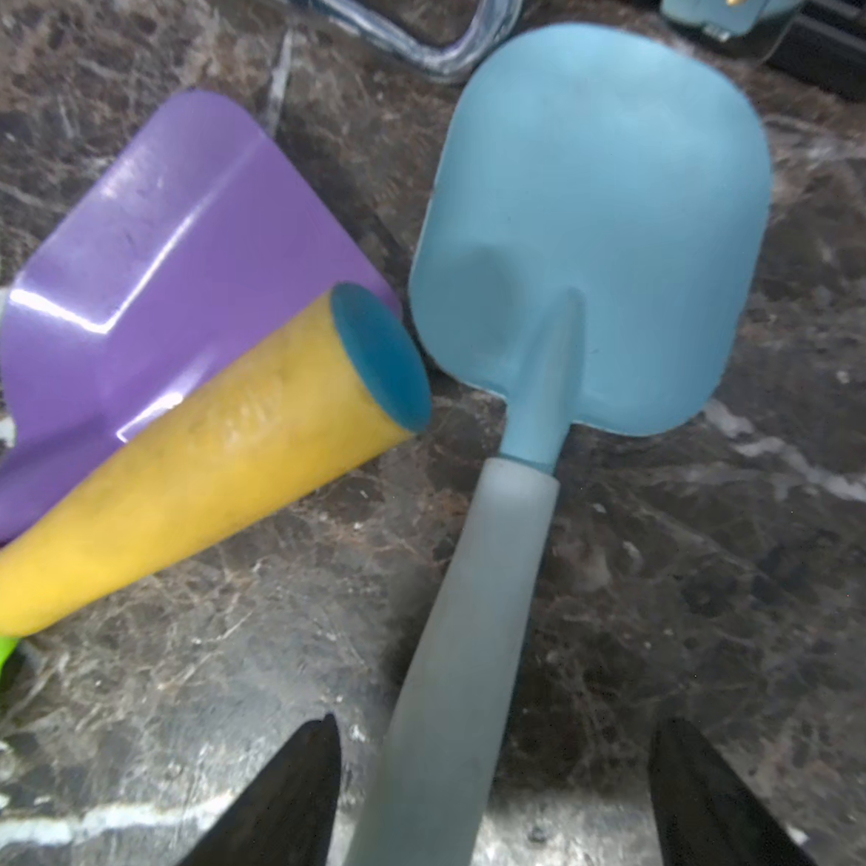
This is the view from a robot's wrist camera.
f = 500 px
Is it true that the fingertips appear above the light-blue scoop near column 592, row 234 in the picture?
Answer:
no
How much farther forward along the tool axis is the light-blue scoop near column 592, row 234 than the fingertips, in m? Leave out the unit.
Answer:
0.066
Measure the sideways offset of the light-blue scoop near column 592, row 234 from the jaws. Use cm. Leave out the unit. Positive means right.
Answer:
+2.3
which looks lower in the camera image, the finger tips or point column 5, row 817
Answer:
point column 5, row 817
